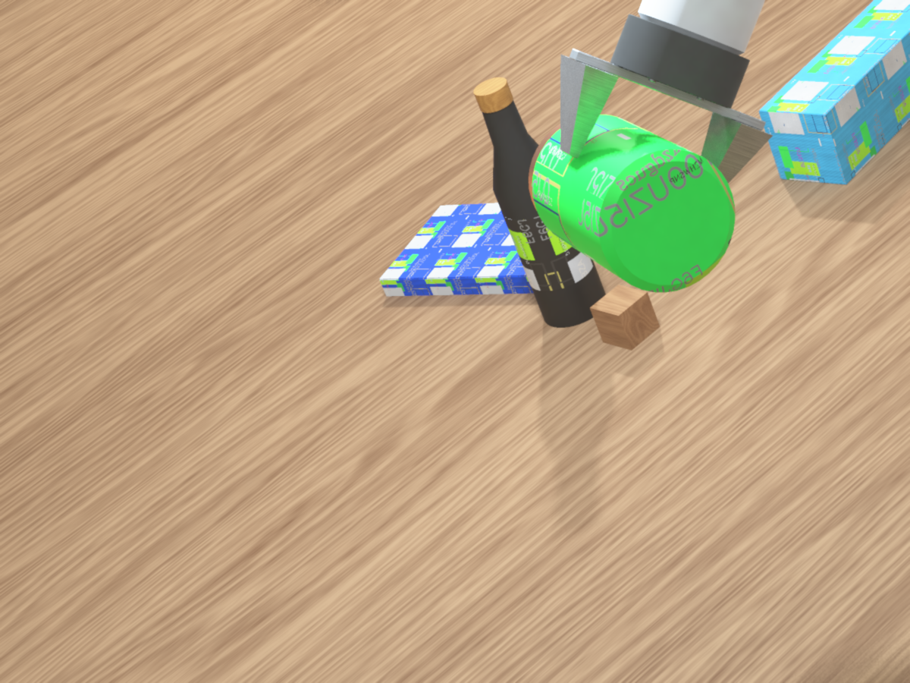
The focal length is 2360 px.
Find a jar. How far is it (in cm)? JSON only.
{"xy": [635, 204], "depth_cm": 137.9}
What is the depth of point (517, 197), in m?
2.021
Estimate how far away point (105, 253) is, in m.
2.564
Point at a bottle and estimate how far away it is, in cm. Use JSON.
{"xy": [538, 250], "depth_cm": 204.7}
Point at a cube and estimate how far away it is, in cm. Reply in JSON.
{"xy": [625, 317], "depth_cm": 200.5}
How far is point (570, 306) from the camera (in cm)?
207.5
